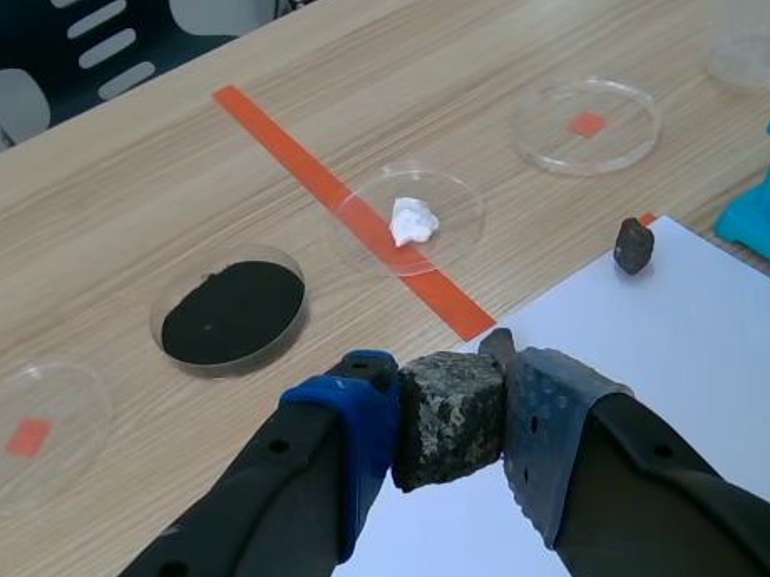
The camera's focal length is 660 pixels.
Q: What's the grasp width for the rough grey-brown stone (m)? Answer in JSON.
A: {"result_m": 0.023}
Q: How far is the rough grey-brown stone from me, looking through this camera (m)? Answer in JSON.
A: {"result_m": 0.138}
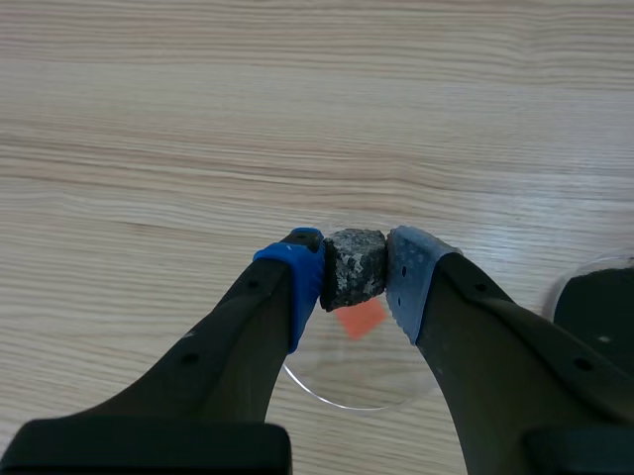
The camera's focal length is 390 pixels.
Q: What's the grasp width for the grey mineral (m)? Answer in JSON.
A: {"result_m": 0.023}
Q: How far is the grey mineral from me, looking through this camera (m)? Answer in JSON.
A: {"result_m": 0.138}
